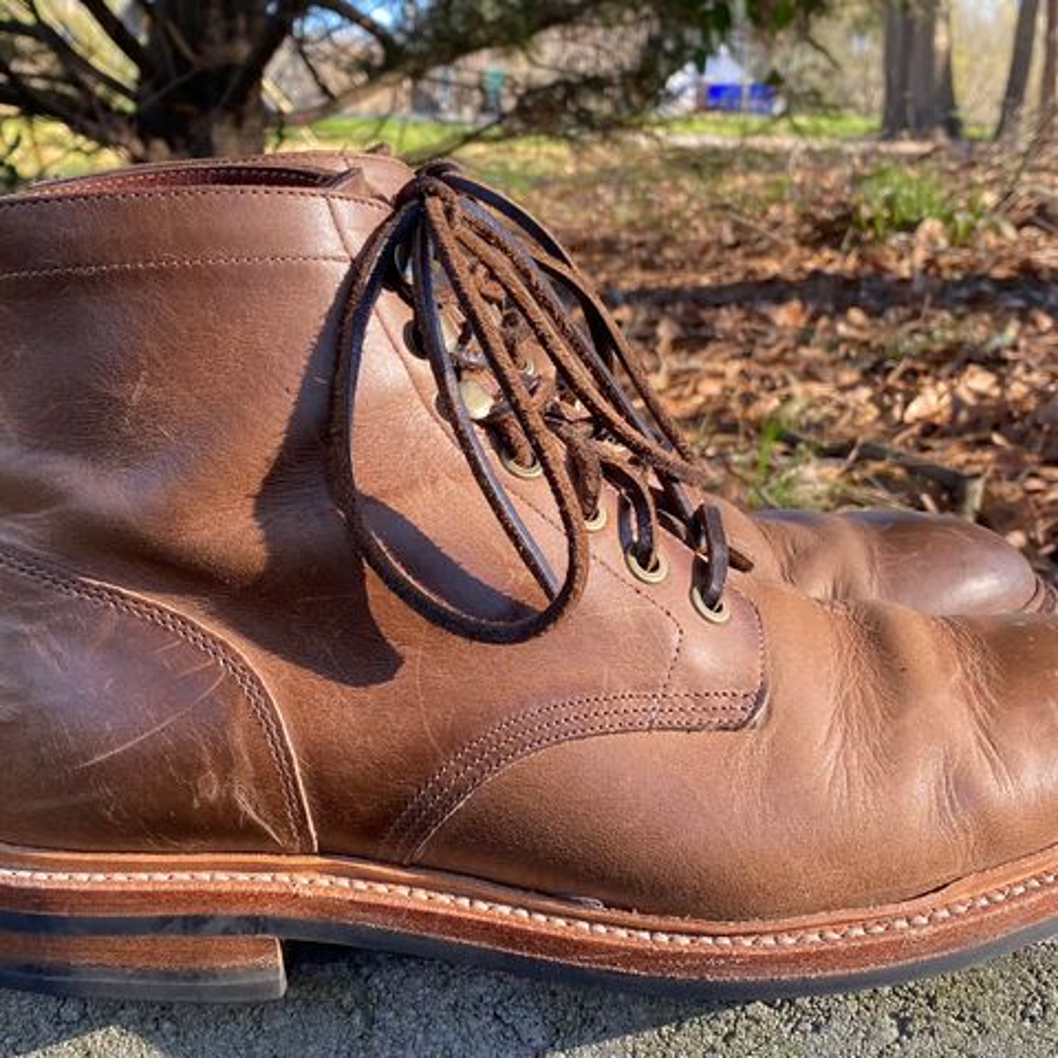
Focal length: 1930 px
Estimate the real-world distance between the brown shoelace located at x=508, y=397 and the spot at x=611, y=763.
8.6 centimetres.
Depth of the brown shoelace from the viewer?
42.9 centimetres.
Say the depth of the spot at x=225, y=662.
43.2 centimetres.
